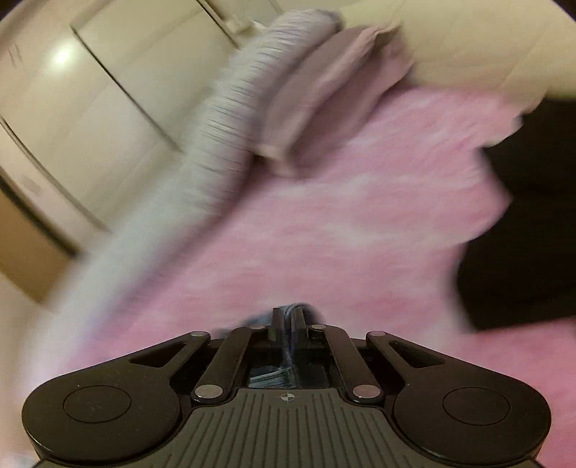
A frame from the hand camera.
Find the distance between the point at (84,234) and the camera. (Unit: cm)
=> 165.1
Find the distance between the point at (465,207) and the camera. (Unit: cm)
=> 28.8
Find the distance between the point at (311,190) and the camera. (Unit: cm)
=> 50.6
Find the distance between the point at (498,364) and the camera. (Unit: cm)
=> 16.7
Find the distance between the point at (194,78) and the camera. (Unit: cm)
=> 149.9
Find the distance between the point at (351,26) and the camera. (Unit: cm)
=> 46.3
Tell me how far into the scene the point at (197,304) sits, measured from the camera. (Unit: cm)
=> 49.6
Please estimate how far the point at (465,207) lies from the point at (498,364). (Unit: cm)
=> 20.1
